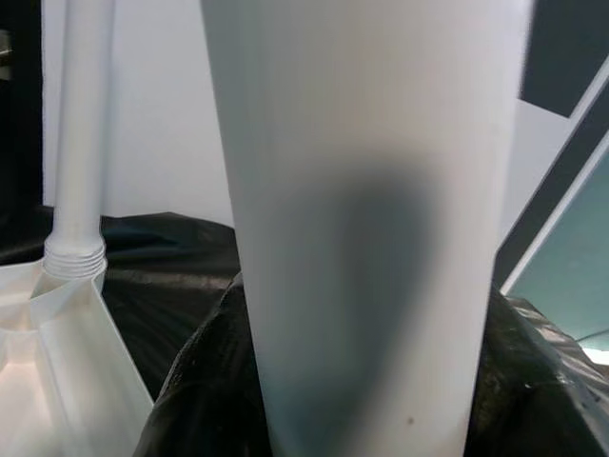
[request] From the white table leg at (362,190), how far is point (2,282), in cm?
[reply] Around 45 cm.
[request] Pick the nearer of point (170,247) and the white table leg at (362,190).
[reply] The nearer one is the white table leg at (362,190).
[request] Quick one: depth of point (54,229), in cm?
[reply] 43 cm, roughly.
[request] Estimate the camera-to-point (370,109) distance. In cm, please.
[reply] Its depth is about 5 cm.
